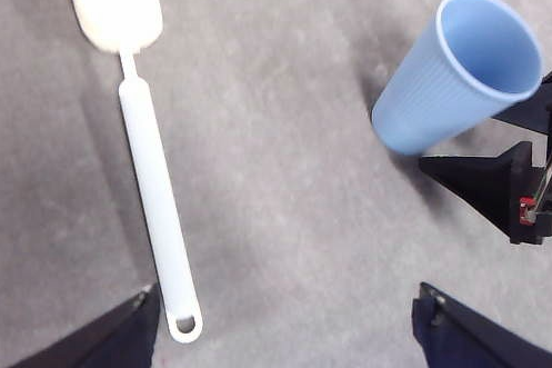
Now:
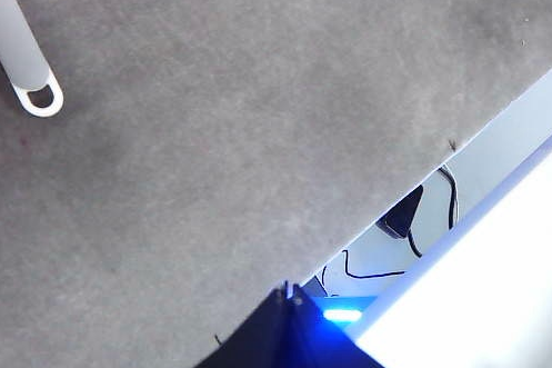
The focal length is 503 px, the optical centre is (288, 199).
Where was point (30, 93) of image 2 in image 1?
[177, 320]
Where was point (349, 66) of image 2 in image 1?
hidden
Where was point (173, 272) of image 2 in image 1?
out of view
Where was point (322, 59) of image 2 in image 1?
hidden
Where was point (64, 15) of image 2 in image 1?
[216, 258]
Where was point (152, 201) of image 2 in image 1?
out of view
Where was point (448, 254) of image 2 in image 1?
out of view
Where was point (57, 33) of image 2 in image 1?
[207, 273]
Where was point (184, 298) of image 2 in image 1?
out of view
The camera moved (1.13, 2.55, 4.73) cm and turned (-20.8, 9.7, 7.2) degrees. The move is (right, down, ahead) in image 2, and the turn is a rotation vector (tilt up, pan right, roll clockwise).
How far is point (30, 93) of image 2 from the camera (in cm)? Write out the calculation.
Match in image 1: (177, 320)
Lens distortion: small
Without the rotation = (177, 320) rotated by (20.8, -9.7, -7.2) degrees = (92, 155)
Parallax in x = 92 - 30 = 62 px
Pixels from centre = 92 - 288 = -196 px
Depth = (focal length · move right - pixels from centre · move ahead) / parallax = (503 · 1.13 - (-196) · 4.73) / 62 = (568.39 - (-927.08)) / 62 = 1495.47 / 62 = 24.1 cm
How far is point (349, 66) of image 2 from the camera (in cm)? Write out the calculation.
Match in image 1: hidden, so can't triangulate
Depth ≈ 33.8 cm
